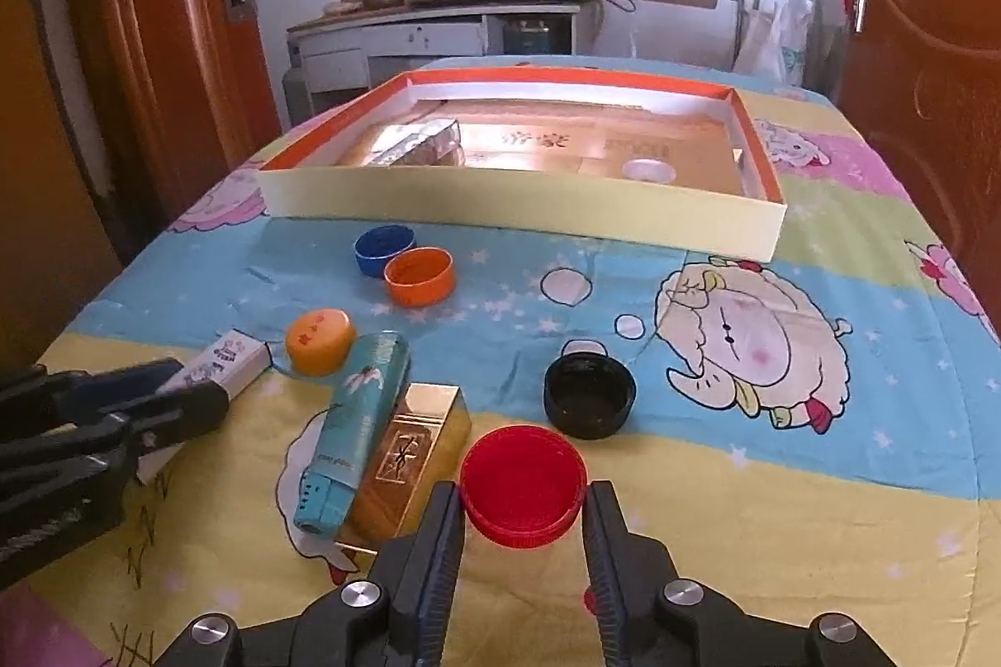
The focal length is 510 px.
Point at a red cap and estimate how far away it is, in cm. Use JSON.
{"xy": [524, 485], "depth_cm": 11.9}
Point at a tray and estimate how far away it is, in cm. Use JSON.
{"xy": [520, 209], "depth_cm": 24.4}
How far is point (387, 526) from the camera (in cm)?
12.3
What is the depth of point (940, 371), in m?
0.175
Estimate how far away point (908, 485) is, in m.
0.139
